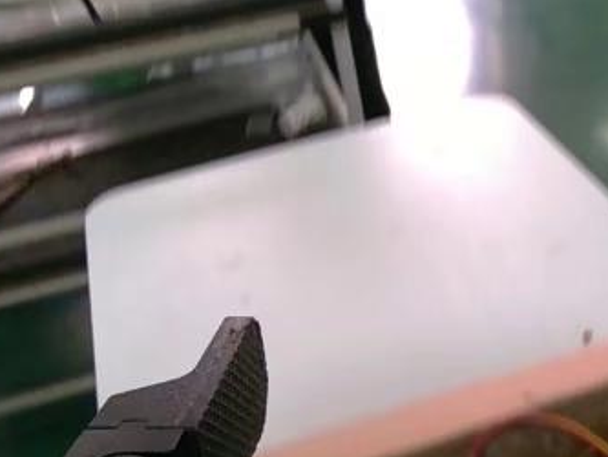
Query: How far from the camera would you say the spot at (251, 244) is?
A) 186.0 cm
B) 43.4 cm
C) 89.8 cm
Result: C)
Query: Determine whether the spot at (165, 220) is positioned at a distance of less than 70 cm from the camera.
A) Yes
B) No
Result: B)
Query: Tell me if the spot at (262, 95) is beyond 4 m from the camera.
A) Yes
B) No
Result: B)
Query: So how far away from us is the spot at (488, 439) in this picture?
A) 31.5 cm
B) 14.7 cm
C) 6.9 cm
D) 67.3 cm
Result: A)
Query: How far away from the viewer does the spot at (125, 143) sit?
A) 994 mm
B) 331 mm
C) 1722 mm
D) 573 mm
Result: C)
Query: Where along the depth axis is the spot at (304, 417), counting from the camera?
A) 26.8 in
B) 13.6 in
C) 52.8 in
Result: A)
